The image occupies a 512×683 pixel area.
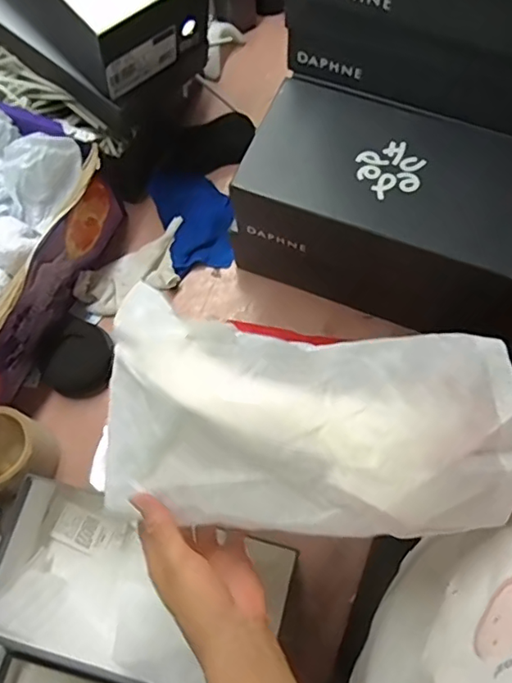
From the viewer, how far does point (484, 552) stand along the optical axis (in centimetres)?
37.4

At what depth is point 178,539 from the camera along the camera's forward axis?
385mm

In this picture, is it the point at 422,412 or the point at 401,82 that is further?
the point at 401,82

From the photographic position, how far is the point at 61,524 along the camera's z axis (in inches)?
24.72

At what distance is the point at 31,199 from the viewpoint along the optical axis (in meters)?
0.67

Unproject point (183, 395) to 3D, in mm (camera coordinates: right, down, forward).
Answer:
(-52, 38, 386)

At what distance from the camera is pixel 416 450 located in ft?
1.09

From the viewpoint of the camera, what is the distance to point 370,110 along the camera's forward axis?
1.949 ft

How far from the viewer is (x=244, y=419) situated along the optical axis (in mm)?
369

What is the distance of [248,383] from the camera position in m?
0.38

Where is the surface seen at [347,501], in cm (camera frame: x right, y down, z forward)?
(5.8, 10.1, 34.3)

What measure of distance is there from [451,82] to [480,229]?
0.15 meters

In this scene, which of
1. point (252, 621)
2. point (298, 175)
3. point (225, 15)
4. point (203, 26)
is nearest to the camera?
point (252, 621)

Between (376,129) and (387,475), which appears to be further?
(376,129)

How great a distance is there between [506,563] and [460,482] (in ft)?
0.21

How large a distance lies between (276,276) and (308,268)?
68 mm

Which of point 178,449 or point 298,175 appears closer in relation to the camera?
point 178,449

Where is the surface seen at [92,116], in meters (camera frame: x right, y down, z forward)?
(-0.209, -0.288, 0.707)

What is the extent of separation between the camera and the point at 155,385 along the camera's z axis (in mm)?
398

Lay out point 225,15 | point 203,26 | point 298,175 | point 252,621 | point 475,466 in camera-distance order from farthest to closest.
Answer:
1. point 225,15
2. point 203,26
3. point 298,175
4. point 252,621
5. point 475,466

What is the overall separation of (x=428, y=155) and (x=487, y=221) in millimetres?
94

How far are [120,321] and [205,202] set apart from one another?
0.36m

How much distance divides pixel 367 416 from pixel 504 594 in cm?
12.9
